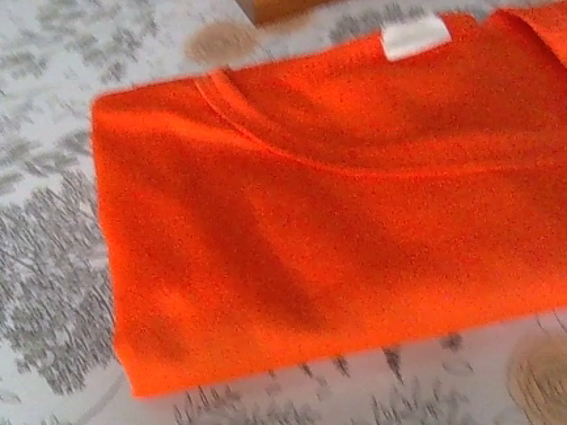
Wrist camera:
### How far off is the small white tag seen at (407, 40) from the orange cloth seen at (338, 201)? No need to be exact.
Around 0.08 m

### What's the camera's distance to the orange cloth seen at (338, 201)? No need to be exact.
Around 0.18 m

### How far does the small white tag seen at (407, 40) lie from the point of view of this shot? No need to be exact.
Around 0.21 m

